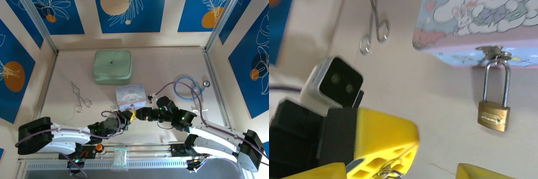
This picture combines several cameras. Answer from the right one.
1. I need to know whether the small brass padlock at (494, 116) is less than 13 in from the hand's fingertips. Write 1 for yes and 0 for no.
1
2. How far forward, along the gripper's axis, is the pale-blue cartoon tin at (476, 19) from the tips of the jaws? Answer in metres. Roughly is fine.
That'd be 0.11 m.
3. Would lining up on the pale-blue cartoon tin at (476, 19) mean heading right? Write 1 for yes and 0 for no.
1
